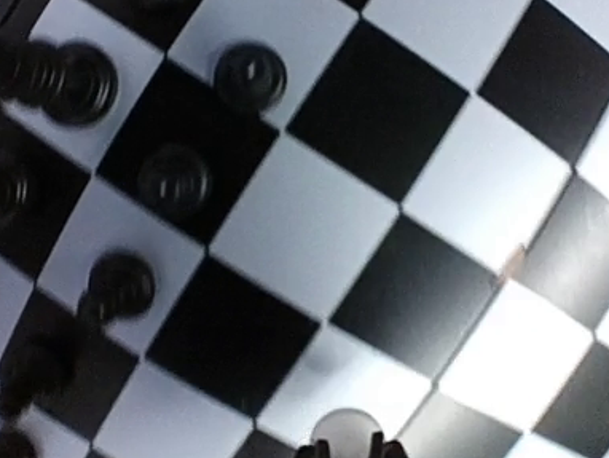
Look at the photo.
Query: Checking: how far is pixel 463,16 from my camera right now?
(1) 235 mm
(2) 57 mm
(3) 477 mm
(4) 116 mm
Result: (4)
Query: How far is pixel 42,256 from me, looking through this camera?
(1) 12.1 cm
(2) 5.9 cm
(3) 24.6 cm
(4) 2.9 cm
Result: (1)
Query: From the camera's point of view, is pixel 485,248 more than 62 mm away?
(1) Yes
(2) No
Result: (1)
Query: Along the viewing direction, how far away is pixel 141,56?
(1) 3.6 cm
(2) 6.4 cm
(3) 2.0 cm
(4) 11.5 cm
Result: (4)
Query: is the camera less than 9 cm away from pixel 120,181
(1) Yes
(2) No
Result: (2)
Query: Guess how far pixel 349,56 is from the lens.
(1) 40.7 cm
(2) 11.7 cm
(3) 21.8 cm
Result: (2)
